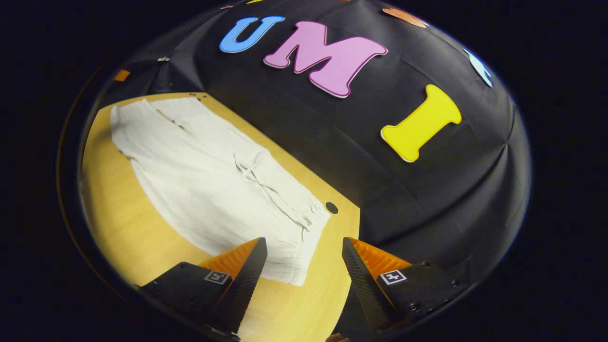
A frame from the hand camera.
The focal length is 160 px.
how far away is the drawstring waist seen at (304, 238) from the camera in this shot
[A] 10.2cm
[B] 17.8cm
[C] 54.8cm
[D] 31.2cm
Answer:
D
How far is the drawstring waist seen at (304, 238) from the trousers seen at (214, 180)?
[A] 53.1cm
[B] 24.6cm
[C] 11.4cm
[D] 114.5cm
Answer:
B
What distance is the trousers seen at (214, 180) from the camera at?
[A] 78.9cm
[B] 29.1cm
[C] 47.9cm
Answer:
B
